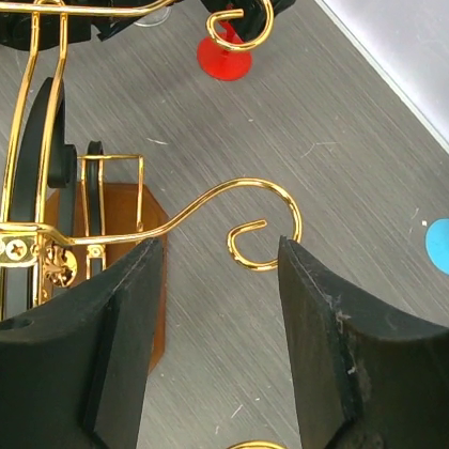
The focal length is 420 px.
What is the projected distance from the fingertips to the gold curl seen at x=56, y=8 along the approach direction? 136 mm along the approach axis.
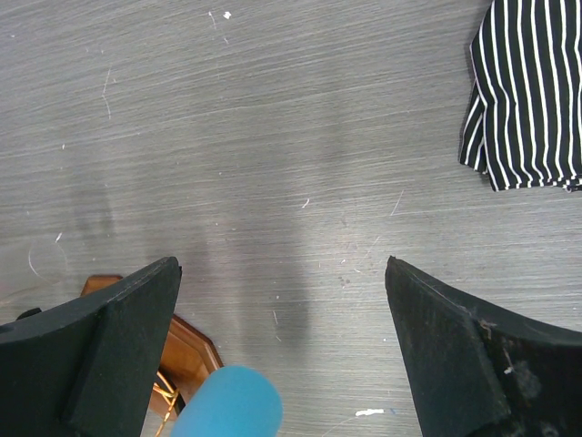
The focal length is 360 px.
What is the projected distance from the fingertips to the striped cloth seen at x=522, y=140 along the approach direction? 165 mm along the approach axis.
